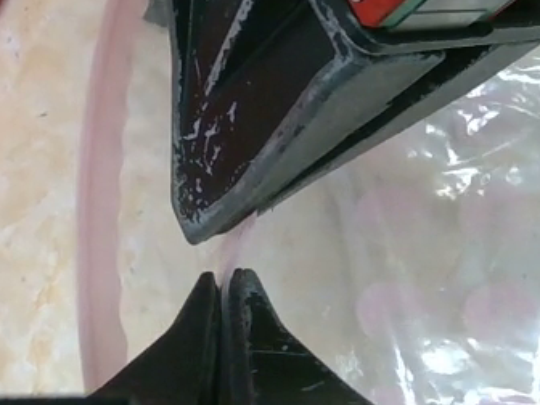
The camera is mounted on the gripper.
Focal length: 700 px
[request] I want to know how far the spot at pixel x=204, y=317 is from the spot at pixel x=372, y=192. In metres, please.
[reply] 0.202 m
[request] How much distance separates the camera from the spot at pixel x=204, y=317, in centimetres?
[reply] 11.4 cm
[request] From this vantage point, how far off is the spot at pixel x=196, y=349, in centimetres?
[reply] 9.9 cm
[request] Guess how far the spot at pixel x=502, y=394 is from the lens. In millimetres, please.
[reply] 272 mm
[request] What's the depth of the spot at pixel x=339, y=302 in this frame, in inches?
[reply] 11.8 in
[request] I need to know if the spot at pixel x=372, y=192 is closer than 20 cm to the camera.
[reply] Nope
